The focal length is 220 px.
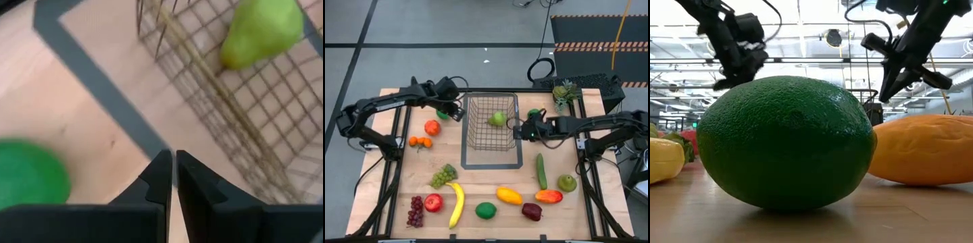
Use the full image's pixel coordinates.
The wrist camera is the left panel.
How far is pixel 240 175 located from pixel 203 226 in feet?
0.697

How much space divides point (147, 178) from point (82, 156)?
6.36 inches

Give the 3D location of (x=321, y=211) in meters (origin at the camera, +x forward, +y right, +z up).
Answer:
(0.035, 0.025, -0.014)

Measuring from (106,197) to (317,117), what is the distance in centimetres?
28.9

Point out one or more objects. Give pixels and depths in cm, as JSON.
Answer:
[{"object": "green round fruit", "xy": [9, 177], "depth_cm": 14.5}]

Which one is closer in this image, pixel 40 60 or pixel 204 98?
pixel 40 60

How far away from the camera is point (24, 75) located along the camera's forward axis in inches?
8.21

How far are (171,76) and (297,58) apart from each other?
0.181 meters

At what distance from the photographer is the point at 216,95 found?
0.262 m

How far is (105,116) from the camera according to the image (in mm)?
226

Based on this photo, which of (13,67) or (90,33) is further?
(90,33)

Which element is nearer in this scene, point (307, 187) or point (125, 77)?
point (125, 77)

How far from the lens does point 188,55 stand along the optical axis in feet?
0.842

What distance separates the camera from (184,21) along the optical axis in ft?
0.851

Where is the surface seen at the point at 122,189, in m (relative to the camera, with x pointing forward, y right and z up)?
(0.224, -0.040, -0.071)

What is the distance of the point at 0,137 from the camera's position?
7.80 inches

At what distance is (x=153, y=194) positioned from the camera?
0.209 feet

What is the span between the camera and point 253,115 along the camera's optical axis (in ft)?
0.895
